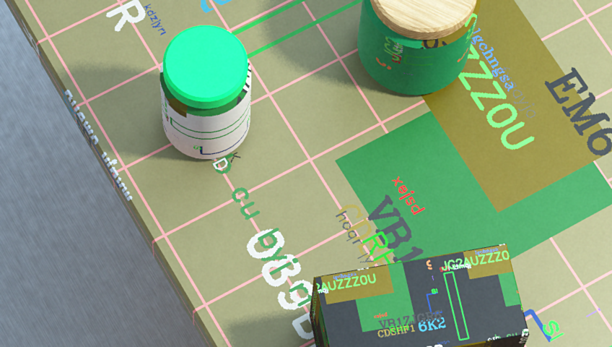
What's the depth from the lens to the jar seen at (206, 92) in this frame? From the lens, the jar seen at (206, 92) is about 1.35 meters away.
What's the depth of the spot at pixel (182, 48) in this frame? From the lens, the spot at pixel (182, 48) is about 1.36 meters away.
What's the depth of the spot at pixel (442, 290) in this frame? From the lens, the spot at pixel (442, 290) is about 1.33 meters away.
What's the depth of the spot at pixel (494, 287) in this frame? From the lens, the spot at pixel (494, 287) is about 1.33 meters away.
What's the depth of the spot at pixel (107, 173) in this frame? From the lens, the spot at pixel (107, 173) is about 1.45 meters away.
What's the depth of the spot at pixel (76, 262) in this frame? From the lens, the spot at pixel (76, 262) is about 2.09 meters away.
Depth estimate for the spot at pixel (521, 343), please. The photo places the spot at pixel (521, 343) at a depth of 1.33 meters.
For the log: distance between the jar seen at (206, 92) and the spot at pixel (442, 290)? Measured point to point, the jar seen at (206, 92) and the spot at pixel (442, 290) are 0.20 meters apart.
